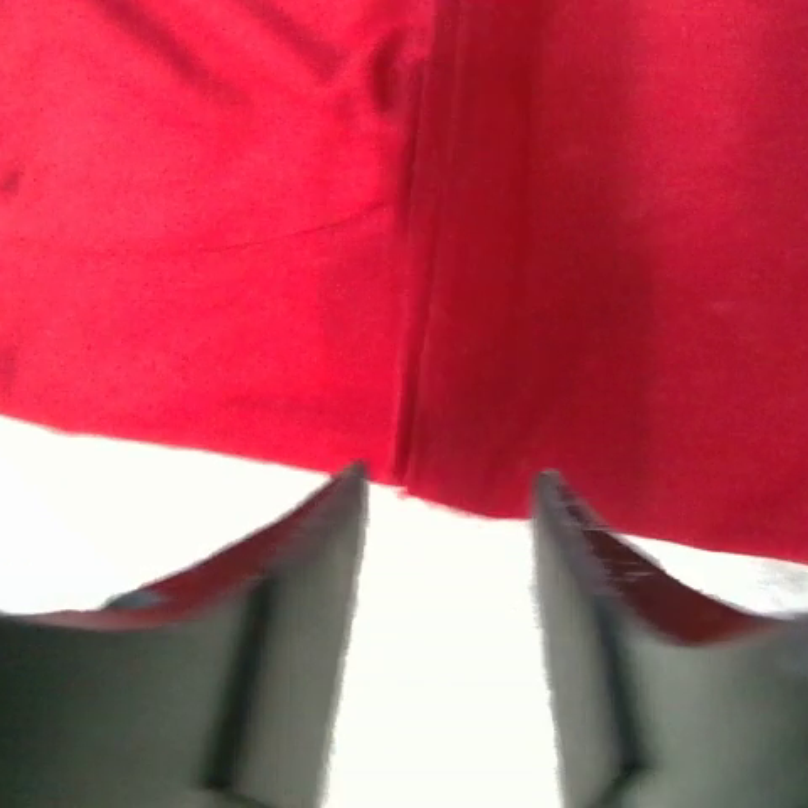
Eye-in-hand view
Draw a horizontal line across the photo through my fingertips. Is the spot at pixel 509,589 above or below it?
The spot at pixel 509,589 appears below the fingertips in the photo.
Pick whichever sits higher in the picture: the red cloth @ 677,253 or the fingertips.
In the picture, the red cloth @ 677,253 appears higher than the fingertips.
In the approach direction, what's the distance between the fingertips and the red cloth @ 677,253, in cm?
About 4.6 cm along the axis.
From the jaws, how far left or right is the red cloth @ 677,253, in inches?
Close to 2.1 in to the right.
